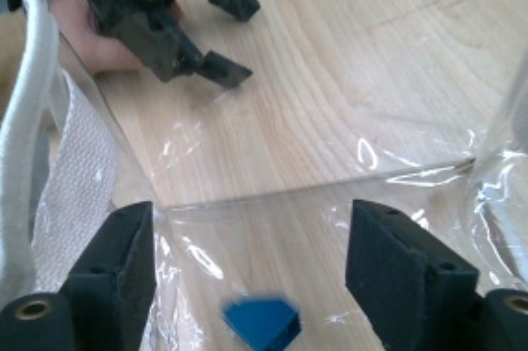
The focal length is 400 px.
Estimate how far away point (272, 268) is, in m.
0.273
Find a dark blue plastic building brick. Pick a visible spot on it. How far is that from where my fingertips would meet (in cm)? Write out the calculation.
Where the fingertips would meet: at (248, 224), depth ~ 11.2 cm
Dark blue plastic building brick: at (263, 318), depth ~ 25.9 cm
Ahead = object depth - fingertip depth = 25.9 - 11.2 = 14.7 cm
Right of the fingertips ~ 2.1 cm
Down from the fingertips ~ 6.9 cm
Straight-line distance = sqrt(ahead**2 + right**2 + down**2) = sqrt(14.7**2 + 2.1**2 + 6.9**2) = 16.4 cm
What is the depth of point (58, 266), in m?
0.141
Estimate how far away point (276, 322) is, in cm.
25.6
